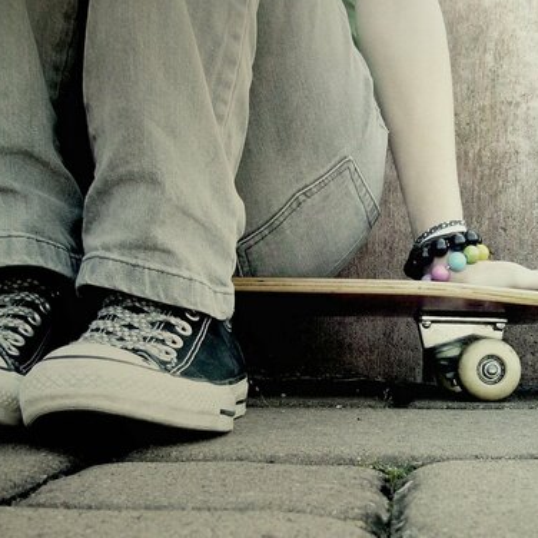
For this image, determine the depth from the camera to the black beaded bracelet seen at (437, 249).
1.25 m
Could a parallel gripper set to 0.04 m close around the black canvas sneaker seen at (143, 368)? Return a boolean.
False
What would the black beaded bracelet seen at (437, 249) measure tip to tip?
0.08 m
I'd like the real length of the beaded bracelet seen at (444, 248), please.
0.08 m
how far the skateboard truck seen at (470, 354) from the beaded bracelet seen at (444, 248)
0.10 m
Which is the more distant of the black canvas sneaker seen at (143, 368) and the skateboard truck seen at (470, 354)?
The skateboard truck
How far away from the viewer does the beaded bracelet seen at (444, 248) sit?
1.25 m
